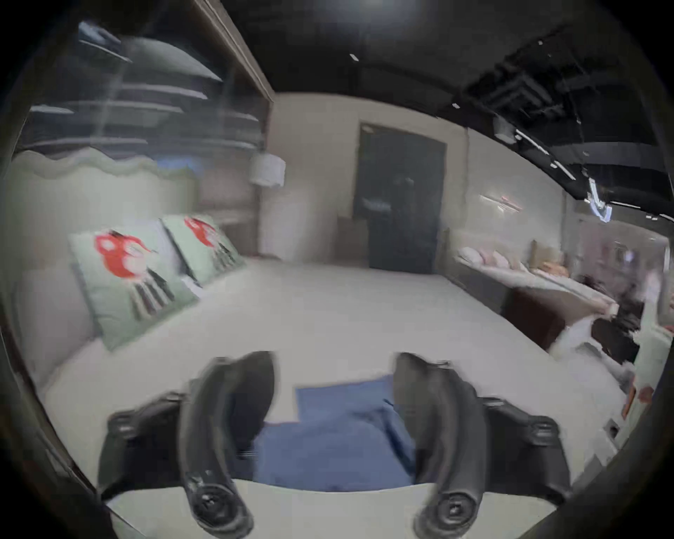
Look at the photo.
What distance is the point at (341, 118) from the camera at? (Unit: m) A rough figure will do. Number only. 2.4
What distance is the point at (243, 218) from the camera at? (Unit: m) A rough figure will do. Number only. 2.3
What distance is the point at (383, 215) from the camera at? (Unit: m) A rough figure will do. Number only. 2.9
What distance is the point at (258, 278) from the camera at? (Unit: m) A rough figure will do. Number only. 1.0
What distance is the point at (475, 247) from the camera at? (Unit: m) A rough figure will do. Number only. 2.7
